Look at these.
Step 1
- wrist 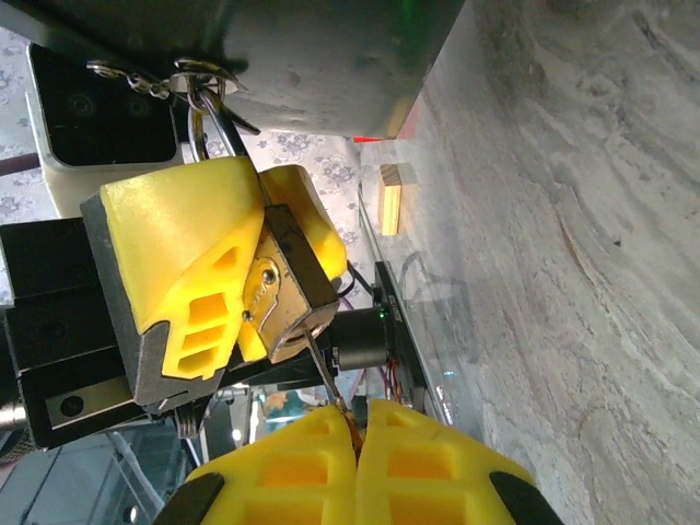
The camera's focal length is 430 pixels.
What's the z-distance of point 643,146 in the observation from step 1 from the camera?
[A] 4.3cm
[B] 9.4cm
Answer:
B
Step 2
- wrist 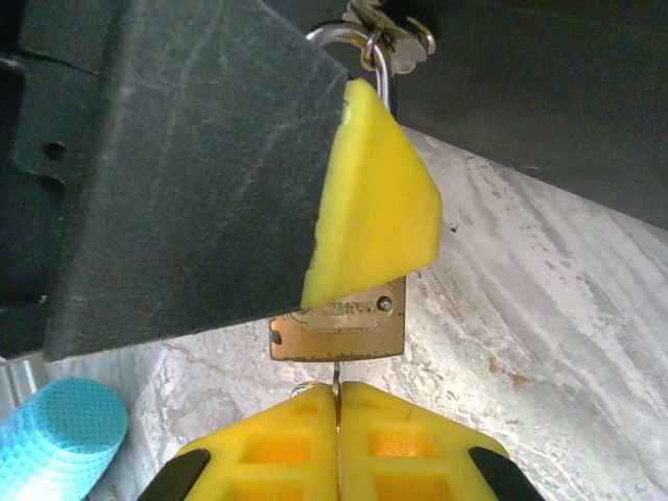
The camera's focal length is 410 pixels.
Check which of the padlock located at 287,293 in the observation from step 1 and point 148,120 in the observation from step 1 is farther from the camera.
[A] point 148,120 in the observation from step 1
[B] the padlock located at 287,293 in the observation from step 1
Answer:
A
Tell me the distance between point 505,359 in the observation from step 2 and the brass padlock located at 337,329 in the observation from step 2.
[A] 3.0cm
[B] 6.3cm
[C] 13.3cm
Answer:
B
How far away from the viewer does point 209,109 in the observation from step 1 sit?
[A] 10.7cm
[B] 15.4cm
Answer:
A
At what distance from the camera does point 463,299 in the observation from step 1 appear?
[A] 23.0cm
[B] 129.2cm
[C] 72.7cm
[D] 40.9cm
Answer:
A
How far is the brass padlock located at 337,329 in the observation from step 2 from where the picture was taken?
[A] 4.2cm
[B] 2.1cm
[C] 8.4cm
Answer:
C
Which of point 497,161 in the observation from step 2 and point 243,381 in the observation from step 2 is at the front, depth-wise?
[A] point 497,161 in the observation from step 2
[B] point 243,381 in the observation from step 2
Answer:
A
